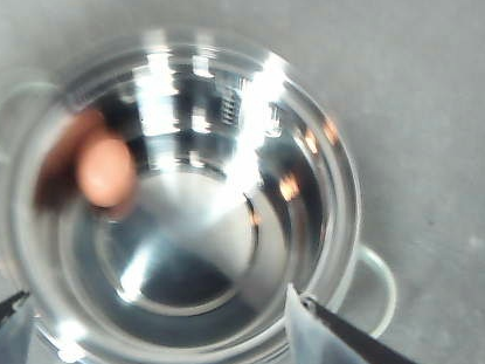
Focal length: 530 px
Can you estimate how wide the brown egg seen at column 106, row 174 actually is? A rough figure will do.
Maybe 0.04 meters.
